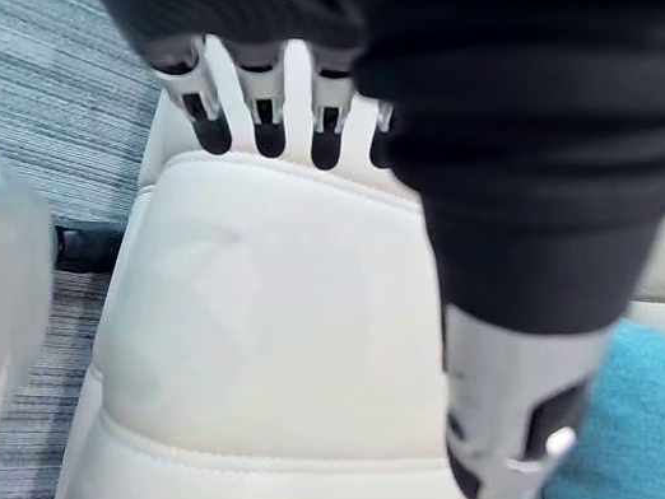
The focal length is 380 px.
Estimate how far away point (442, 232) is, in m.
0.063
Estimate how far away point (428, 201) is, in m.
0.060
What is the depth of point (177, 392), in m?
0.225
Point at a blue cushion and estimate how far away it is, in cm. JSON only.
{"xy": [642, 470], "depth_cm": 32.9}
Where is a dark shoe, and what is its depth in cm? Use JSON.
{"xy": [88, 245], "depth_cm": 50.6}
